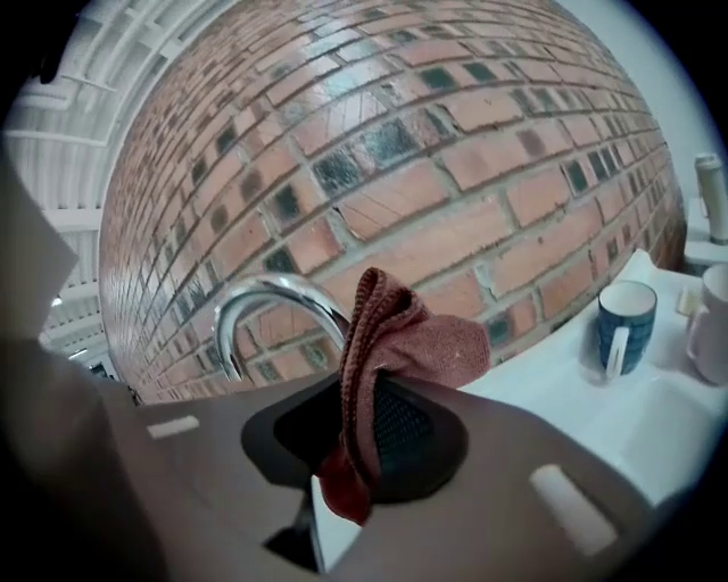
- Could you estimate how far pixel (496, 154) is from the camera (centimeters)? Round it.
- Approximately 14 centimeters.
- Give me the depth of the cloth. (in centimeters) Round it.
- Approximately 10 centimeters.
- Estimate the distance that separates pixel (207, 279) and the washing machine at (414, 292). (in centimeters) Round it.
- Can't see any washing machine.
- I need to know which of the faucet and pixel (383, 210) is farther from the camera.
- Pixel (383, 210).
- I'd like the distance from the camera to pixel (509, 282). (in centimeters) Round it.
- Approximately 16 centimeters.
